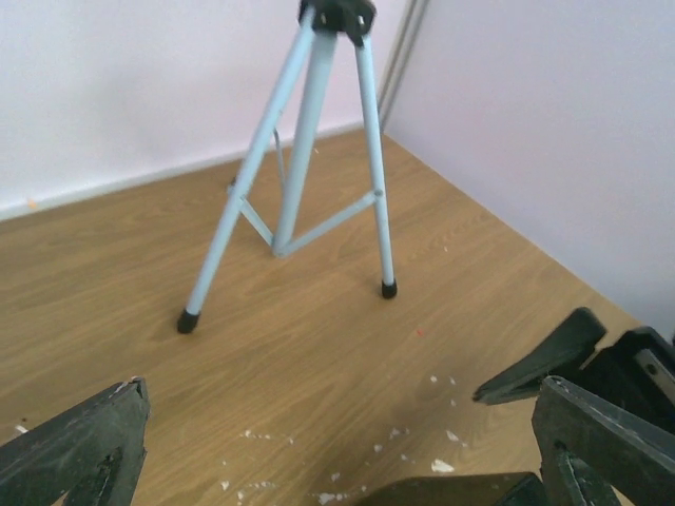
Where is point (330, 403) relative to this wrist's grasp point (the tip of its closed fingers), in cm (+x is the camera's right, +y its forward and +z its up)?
(-0.6, 30.9, -10.8)

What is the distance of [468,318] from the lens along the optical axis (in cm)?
52.6

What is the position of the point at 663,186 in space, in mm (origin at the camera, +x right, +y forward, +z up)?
(450, 561, 98)

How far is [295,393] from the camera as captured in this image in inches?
15.85

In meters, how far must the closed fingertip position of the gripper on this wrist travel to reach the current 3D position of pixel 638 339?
0.206

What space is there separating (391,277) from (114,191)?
0.374 metres

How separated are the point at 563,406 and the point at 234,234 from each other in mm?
485

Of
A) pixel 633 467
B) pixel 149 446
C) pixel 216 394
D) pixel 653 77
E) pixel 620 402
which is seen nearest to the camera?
pixel 633 467

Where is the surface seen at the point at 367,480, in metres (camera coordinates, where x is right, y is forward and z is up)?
(0.028, 0.362, -0.196)

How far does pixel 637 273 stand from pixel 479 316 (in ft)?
0.963

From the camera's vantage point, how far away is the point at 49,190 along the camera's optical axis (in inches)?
19.92

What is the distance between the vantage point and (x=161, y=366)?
1.275ft

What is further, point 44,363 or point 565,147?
point 565,147

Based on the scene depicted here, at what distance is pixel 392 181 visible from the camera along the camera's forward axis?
2.314 feet

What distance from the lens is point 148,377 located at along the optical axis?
378mm

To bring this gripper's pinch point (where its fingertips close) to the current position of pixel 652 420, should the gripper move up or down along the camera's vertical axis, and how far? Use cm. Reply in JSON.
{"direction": "down", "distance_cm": 5.3}

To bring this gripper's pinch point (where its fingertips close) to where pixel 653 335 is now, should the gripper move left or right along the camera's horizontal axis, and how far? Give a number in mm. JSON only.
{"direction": "right", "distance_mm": 169}

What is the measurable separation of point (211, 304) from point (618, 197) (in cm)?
59.2

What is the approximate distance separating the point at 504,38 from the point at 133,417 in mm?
739

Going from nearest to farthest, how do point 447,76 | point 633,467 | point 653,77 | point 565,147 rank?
point 633,467 < point 653,77 < point 565,147 < point 447,76

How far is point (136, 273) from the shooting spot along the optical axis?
45.3 cm

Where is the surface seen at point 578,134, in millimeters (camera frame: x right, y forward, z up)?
(364, 615, 185)

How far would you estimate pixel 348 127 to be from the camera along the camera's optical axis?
2.647ft

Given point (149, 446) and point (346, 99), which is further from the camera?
point (346, 99)

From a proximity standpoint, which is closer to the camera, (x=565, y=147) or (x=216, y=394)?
(x=216, y=394)

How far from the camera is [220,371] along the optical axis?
39.9 centimetres

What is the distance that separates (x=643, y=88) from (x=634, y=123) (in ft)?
0.150
